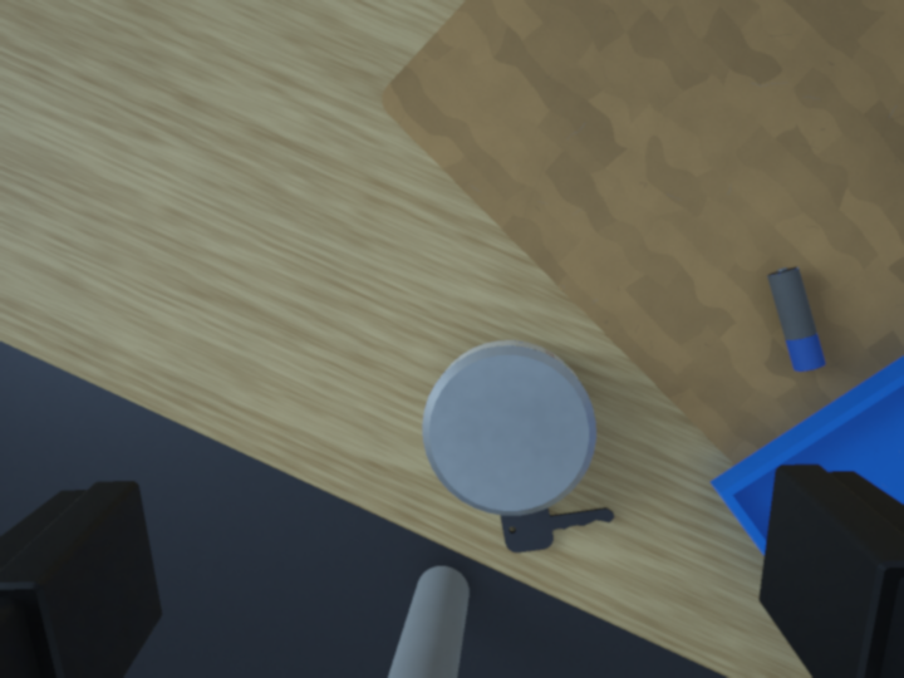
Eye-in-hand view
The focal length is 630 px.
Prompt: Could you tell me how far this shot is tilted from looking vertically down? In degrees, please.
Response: 8

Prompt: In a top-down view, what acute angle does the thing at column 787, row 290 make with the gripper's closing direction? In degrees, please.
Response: 74

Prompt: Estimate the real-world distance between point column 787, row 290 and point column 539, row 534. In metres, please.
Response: 0.176

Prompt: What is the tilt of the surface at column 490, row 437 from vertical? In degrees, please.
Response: 90

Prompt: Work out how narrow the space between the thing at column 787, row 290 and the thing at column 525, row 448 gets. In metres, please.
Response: 0.101

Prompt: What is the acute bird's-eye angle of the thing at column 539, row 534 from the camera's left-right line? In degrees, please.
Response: 11

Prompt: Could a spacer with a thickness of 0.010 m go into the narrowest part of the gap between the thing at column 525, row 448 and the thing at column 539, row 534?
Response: No.

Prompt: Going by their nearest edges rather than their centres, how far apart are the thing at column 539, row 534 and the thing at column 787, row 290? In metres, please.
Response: 0.117

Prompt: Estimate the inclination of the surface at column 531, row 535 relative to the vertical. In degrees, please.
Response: 90

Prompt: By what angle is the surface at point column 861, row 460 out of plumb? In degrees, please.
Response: 90

